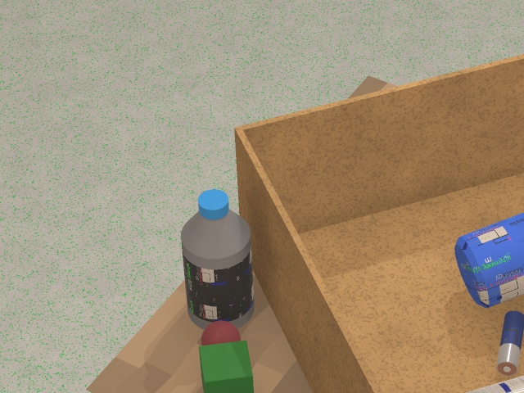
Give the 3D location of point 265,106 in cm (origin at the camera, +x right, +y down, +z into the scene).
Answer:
(0.7, -16.7, 307.3)

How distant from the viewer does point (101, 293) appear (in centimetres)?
273.6

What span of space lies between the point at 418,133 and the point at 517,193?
151mm

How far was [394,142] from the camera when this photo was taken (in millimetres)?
1749

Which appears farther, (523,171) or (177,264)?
(177,264)

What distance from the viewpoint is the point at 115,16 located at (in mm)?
3291

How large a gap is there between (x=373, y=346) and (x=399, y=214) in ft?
0.640

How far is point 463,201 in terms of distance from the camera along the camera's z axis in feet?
5.970

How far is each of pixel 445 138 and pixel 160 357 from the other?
1.274 ft

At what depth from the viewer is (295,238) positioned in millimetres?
1548

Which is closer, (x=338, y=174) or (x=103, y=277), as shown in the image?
(x=338, y=174)

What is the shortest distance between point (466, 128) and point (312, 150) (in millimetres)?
178

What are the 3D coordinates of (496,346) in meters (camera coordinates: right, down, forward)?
(0.236, 0.151, 1.664)

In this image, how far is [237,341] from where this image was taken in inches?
63.80

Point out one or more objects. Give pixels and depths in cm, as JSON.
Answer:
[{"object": "battery", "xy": [510, 343], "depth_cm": 163.8}]

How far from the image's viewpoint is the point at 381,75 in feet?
10.264

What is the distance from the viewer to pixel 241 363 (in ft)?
5.250

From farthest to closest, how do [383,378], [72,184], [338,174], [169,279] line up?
[72,184], [169,279], [338,174], [383,378]
